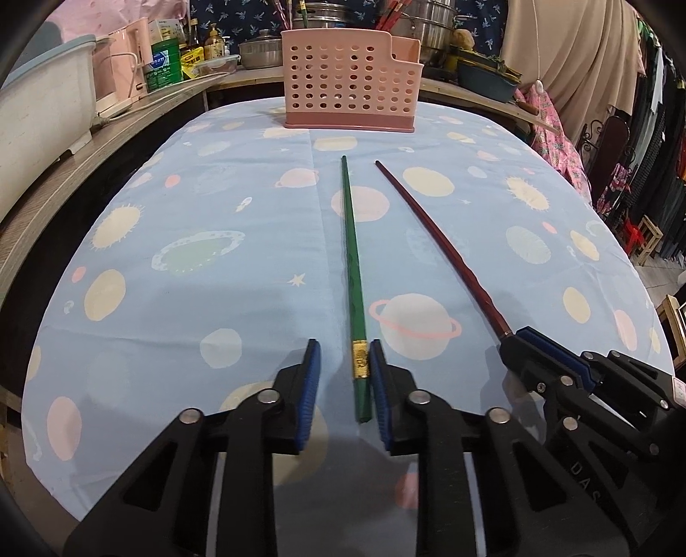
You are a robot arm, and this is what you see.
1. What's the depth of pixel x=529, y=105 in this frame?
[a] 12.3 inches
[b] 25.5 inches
[b]
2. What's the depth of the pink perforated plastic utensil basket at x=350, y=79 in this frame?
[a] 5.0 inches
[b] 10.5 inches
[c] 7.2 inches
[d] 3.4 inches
[b]
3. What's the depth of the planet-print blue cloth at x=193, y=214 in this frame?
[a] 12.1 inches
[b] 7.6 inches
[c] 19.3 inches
[b]
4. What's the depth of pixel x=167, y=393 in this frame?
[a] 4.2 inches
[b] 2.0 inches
[a]
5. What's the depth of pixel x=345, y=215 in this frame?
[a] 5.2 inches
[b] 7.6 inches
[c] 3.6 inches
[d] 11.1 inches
[b]
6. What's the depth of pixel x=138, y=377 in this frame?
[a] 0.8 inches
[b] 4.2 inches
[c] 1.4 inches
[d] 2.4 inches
[b]
